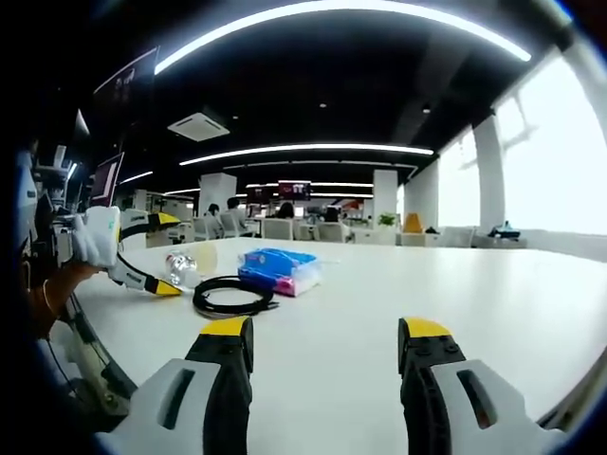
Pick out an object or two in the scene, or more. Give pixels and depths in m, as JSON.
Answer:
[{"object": "coil", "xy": [230, 297], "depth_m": 0.289}, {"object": "bottle", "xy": [187, 269], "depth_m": 0.280}, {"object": "tissue pack", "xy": [278, 269], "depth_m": 0.356}]

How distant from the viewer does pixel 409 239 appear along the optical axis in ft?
9.69

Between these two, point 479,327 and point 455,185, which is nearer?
point 479,327

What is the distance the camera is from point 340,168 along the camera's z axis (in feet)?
15.87

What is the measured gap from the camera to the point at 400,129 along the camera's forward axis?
3202 millimetres

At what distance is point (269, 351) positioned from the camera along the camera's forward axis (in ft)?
0.55

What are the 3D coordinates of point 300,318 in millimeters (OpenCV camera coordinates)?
(-27, 119, 246)

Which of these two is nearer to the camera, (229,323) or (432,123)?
(229,323)

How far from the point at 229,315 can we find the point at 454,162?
11.970ft

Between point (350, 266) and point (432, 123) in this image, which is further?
point (432, 123)

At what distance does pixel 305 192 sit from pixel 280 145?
1.24m

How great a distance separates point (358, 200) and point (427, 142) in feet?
7.14

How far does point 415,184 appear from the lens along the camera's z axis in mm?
4473

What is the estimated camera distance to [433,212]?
3445mm

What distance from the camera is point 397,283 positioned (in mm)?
406

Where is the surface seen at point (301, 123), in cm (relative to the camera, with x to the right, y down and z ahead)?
(-35.0, -191.0, 324.7)

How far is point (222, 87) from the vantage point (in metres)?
2.03

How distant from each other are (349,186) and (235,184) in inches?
116.02
